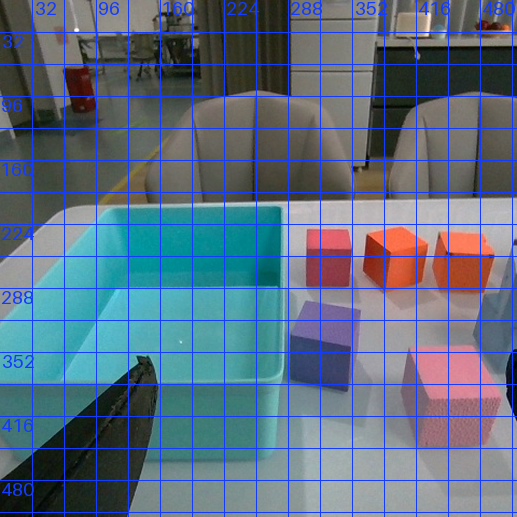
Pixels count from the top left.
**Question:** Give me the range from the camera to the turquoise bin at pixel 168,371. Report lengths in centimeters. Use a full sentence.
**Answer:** From the viewpoint of this photo, the turquoise bin at pixel 168,371 is 44.8 cm away.

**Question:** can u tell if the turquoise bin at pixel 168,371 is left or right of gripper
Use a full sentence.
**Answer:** To center on the turquoise bin at pixel 168,371, the arm must translate left.

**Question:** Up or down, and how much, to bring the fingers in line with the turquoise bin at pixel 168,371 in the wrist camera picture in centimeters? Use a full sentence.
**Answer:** In the gripper's frame, the turquoise bin at pixel 168,371 sits relative to its pointing line, up or down, at 25.2 cm down.

